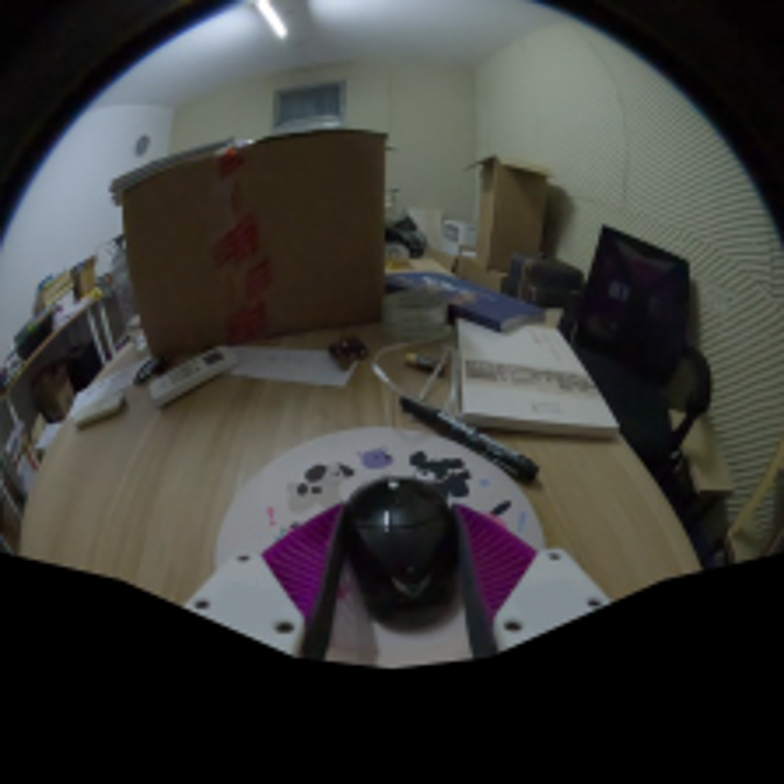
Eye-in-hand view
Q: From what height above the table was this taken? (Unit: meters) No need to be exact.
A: 0.19
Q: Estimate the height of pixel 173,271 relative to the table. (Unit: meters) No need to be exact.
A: 0.15
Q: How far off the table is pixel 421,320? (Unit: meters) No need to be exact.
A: 0.04
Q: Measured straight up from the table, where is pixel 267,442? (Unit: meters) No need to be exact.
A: 0.00
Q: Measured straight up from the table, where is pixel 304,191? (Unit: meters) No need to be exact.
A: 0.22
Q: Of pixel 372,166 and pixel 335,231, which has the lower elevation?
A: pixel 335,231
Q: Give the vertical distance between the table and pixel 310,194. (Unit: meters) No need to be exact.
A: 0.22
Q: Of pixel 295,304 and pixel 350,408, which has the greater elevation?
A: pixel 295,304
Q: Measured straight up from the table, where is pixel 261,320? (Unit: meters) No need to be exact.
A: 0.04
